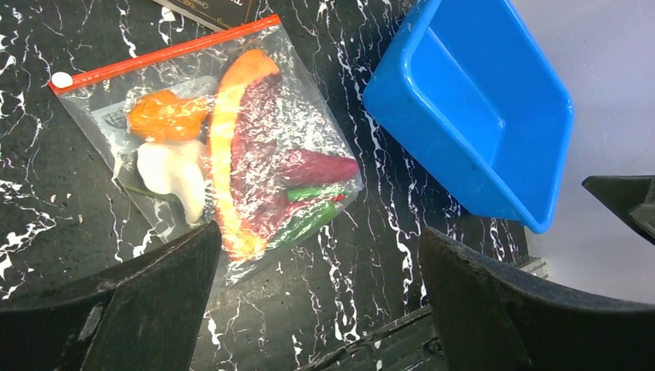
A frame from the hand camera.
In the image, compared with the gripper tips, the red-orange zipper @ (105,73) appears higher.
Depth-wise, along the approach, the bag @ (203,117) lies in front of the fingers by 205 millimeters.
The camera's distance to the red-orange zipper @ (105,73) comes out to 336 millimeters.
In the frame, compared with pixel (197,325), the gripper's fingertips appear higher.
